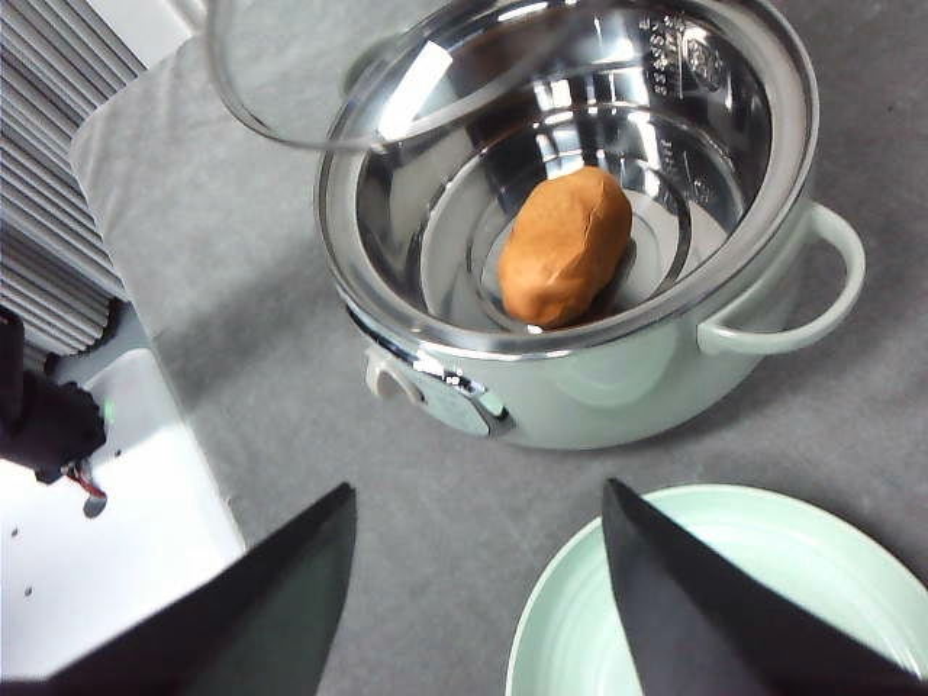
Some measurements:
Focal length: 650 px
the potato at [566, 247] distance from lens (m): 0.324
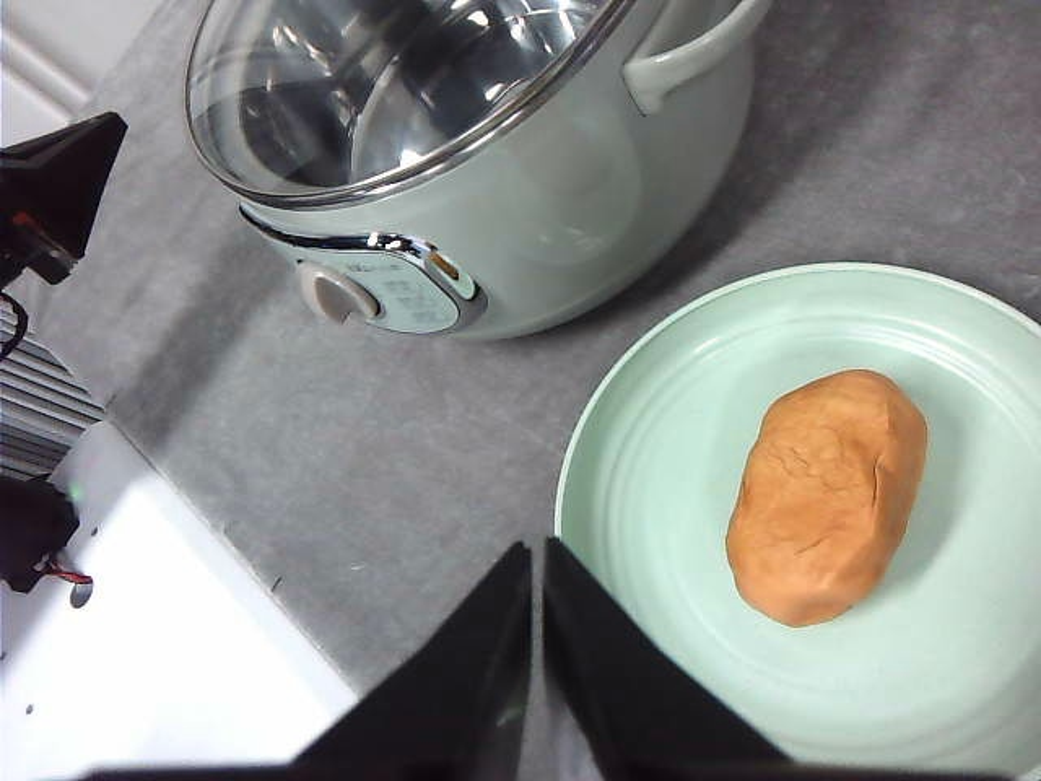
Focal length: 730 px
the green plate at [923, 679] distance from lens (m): 0.248
